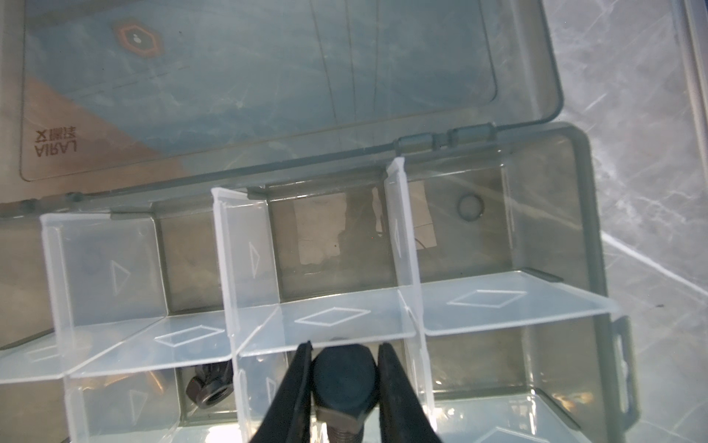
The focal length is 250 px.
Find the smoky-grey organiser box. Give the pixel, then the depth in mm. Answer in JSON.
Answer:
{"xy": [582, 215], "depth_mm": 99}

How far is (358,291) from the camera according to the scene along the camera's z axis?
0.15 meters

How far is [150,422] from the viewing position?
0.14 metres

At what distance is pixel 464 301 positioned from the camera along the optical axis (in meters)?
0.12

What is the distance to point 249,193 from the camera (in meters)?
0.13

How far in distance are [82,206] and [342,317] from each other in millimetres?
126

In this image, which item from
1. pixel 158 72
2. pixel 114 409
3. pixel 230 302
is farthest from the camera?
pixel 158 72

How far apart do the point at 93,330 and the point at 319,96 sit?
157 millimetres

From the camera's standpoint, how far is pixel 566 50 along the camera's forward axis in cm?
14.2

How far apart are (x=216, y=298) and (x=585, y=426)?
199mm

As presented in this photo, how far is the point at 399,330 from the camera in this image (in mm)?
96

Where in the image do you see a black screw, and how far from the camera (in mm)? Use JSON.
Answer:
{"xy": [344, 379], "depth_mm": 72}

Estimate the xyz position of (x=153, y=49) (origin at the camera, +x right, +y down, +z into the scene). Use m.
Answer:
(-0.121, -0.098, 0.156)

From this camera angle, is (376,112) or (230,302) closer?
(230,302)

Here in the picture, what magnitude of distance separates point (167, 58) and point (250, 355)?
0.17 meters

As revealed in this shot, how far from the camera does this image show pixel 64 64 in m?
0.16

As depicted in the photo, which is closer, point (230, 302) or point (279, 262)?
point (230, 302)

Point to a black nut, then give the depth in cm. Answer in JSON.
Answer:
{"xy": [208, 391], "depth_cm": 13.8}

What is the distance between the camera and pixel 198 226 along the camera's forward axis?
15.5cm

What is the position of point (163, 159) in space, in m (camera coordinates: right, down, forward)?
(-0.115, -0.033, 0.156)
